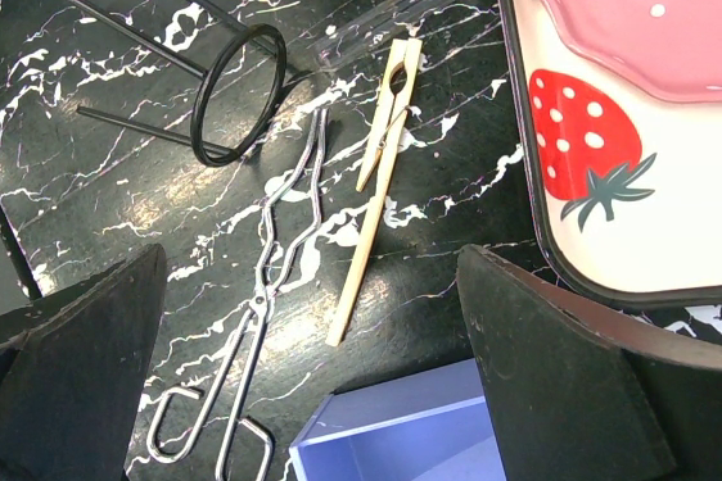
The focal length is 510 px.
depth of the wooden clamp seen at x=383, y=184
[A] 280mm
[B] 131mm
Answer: [A] 280mm
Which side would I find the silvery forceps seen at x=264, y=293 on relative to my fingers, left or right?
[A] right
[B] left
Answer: [B] left
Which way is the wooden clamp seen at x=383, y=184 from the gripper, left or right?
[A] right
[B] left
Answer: [A] right
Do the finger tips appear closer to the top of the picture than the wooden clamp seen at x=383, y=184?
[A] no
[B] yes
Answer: [A] no
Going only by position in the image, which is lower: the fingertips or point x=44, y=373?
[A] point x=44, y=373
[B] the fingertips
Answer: [A] point x=44, y=373
